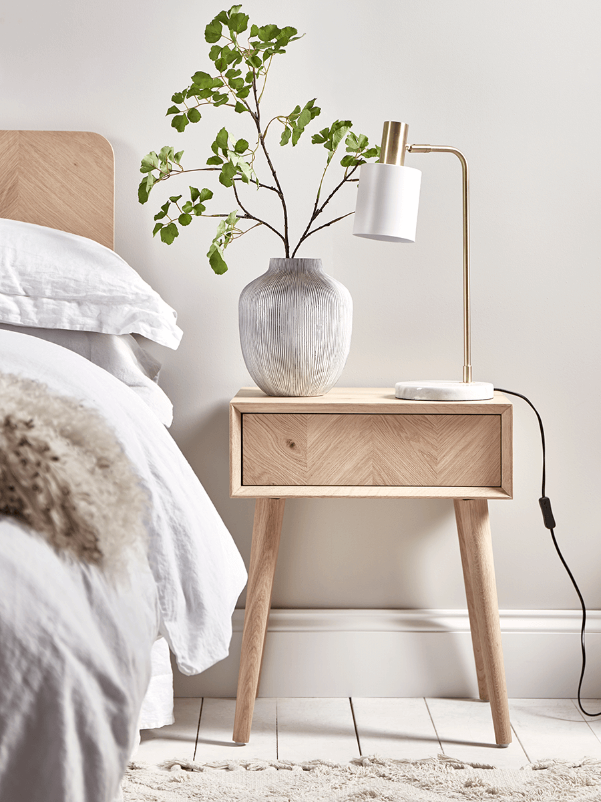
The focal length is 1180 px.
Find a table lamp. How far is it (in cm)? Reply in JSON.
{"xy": [401, 224], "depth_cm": 194.1}
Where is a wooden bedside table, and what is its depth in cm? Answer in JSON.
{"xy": [372, 469], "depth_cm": 192.4}
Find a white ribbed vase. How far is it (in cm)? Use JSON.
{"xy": [295, 328], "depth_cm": 195.9}
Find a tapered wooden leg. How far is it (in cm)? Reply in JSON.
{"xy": [484, 605], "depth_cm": 196.9}
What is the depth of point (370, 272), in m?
2.217
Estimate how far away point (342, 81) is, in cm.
218.5
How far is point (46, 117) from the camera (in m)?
2.194
